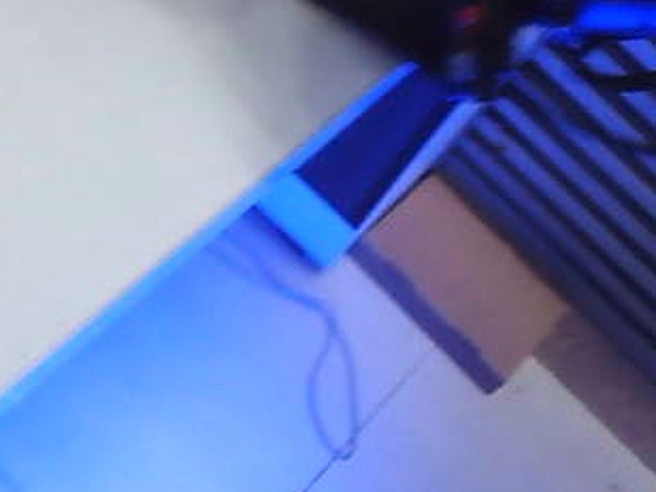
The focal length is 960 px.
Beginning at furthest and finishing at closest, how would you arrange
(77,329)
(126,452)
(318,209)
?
(318,209), (126,452), (77,329)

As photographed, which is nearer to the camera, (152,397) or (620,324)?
(152,397)

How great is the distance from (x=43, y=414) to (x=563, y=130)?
70.4 centimetres

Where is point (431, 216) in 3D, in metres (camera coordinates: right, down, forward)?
(0.142, -0.041, 1.326)

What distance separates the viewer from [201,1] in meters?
0.414

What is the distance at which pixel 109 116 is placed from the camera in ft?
1.220

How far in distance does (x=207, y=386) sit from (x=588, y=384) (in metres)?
0.546

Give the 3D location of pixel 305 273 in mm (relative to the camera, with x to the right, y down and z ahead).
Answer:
(-29, 36, 1260)

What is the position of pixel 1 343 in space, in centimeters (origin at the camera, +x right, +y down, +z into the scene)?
(-10.7, 3.2, 31.9)

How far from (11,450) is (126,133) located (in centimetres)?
75.2

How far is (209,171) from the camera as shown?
1.239 ft

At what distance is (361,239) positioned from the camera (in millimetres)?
1272

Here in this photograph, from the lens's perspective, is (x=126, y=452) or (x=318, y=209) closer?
(x=126, y=452)

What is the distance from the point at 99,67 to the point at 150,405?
77.7 centimetres

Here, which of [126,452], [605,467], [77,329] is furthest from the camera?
[605,467]

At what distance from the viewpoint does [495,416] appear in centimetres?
126.8

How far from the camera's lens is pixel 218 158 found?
38.2 cm

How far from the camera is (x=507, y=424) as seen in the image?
127.1 cm

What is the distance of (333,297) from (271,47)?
85.6cm

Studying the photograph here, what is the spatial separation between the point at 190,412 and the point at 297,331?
176 mm

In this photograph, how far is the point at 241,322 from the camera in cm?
119.5

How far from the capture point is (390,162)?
1.082 meters
